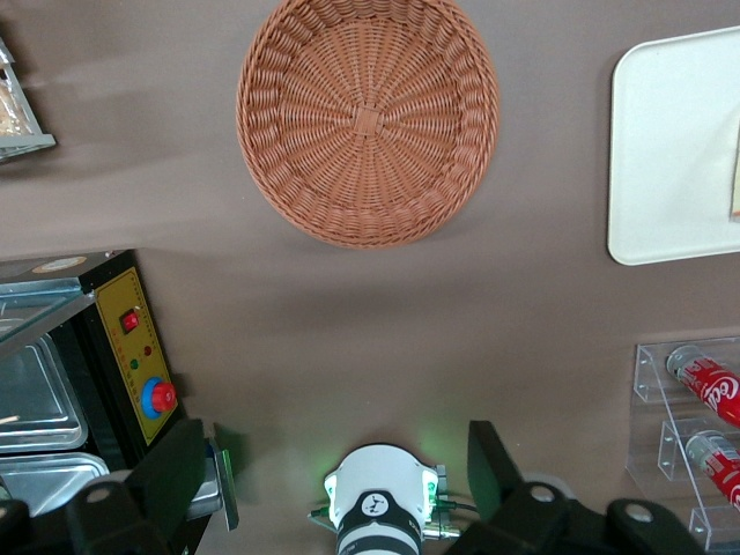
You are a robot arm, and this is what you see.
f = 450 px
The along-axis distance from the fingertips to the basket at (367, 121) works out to 41 centimeters.
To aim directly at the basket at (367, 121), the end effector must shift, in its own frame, up.
